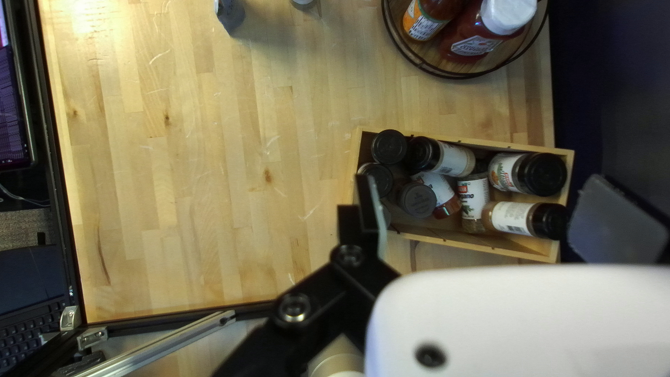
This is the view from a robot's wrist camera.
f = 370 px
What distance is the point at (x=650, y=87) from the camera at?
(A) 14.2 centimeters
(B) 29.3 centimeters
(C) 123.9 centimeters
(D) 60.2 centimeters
(D)
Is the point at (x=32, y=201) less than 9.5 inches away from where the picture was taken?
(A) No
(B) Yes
(A)
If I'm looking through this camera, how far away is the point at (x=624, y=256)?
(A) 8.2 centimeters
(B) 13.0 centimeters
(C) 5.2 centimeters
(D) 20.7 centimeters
(B)
